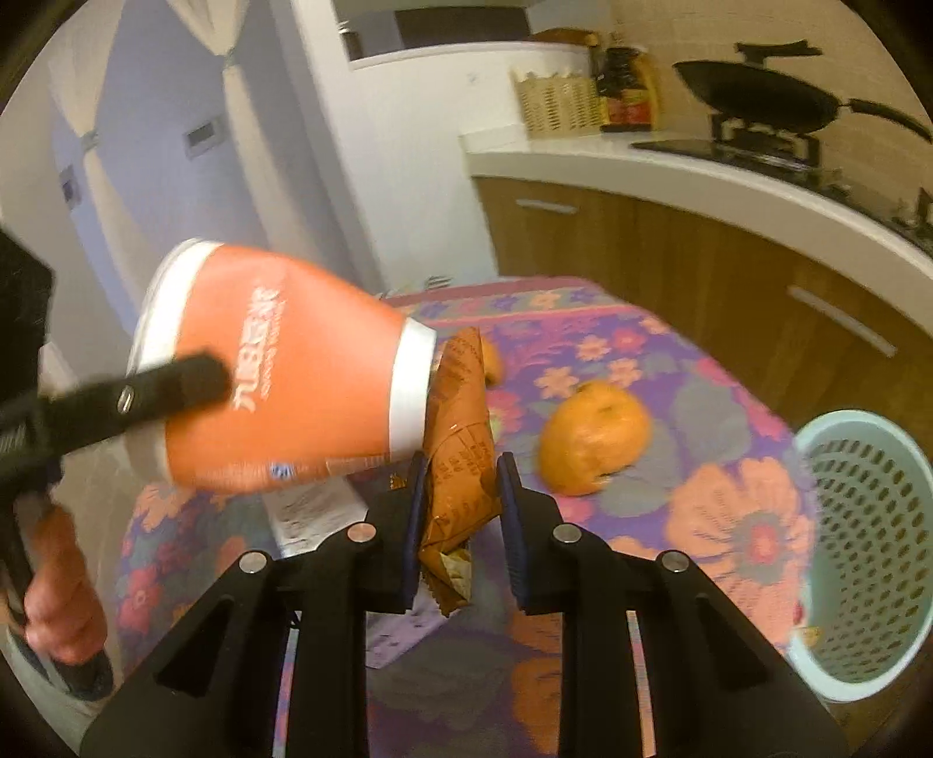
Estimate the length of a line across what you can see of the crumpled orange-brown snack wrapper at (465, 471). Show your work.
True span ≈ 2.0 cm
Edge pixels: (428, 470), (495, 473)
Span in the image = √((495 − 428)² + (473 − 470)²) = 67 px
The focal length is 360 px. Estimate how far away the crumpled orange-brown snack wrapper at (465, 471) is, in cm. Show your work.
Depth = focal length × true span / span in the image = 360 × 2.0 / 67 = 10.7 cm
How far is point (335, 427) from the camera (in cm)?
10.9
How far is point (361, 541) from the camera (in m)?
0.073
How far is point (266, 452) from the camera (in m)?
0.108
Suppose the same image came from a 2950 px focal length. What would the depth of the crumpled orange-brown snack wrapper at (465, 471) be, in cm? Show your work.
Depth = focal length × true span / span in the image = 2950 × 2.0 / 67 = 88.1 cm
